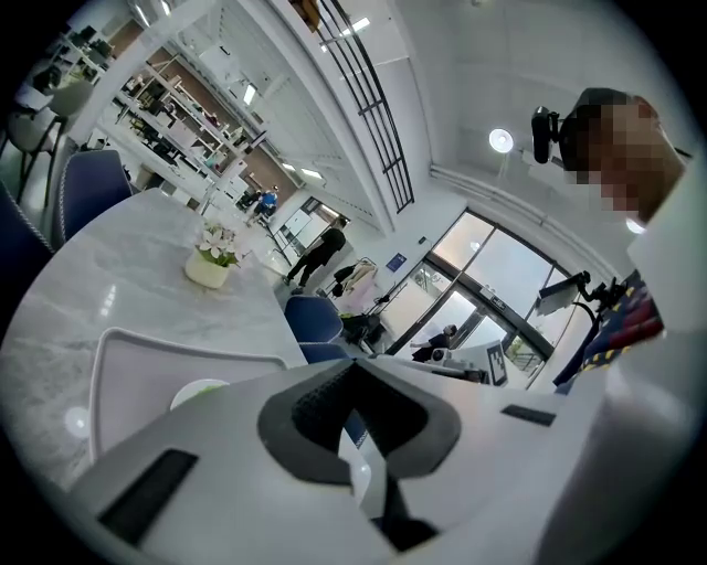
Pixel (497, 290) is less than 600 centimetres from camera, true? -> Yes
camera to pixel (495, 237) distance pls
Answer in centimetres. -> 304.2 centimetres.
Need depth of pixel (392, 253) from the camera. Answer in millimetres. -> About 3672 millimetres.
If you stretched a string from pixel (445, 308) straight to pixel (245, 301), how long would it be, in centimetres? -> Approximately 332.6 centimetres.
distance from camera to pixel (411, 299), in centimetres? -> Around 323.2 centimetres.
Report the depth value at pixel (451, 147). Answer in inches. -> Somewhere near 117.3 inches.
